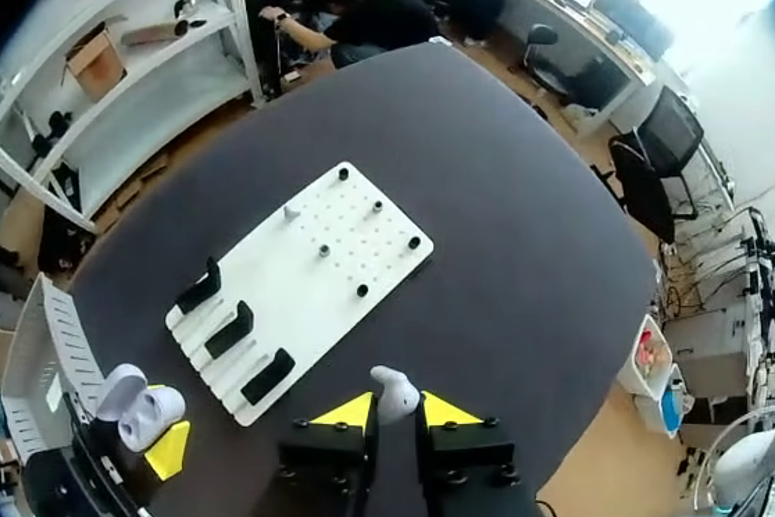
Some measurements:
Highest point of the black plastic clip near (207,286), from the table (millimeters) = 41
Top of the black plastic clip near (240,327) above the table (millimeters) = 39
